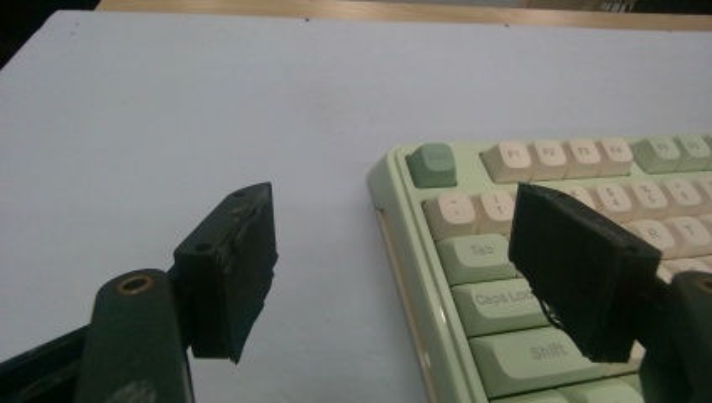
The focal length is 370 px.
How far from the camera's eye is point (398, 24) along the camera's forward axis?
34.2 cm

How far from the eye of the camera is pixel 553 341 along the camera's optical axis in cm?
11.8

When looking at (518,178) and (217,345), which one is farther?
(518,178)

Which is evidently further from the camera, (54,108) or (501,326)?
(54,108)

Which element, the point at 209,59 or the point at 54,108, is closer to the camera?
the point at 54,108

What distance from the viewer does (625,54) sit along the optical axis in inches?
13.80

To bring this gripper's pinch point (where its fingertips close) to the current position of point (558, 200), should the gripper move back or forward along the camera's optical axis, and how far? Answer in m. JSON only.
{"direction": "back", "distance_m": 0.027}

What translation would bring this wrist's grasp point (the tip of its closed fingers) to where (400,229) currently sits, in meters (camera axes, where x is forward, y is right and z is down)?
(0.044, 0.009, 0.010)

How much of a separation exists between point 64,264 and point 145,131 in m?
0.089

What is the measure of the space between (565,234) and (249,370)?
0.371 ft

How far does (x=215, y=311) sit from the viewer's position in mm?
69

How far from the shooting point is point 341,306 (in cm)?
15.2

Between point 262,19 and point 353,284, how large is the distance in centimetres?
26.8

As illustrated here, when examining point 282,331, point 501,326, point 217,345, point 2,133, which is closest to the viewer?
point 217,345

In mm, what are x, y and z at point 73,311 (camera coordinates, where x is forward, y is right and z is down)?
(139, -109, 42)

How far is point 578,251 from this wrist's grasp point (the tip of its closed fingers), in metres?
0.052

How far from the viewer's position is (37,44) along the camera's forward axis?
0.259 m

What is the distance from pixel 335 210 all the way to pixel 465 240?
0.235ft

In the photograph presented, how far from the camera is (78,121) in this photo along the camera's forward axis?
21.0cm

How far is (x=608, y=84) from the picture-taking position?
12.06 inches

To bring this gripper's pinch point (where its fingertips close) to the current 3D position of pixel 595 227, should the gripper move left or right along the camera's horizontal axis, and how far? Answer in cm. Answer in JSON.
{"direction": "right", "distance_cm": 3.8}

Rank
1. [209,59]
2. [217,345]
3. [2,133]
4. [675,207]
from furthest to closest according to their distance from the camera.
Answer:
[209,59]
[2,133]
[675,207]
[217,345]

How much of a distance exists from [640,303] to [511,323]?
61 millimetres

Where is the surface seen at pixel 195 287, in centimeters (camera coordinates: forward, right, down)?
(6.9, -3.0, 1.6)

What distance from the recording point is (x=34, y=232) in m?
0.160

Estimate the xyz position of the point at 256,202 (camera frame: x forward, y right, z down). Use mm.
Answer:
(89, -24, 0)

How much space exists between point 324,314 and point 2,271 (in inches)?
5.19
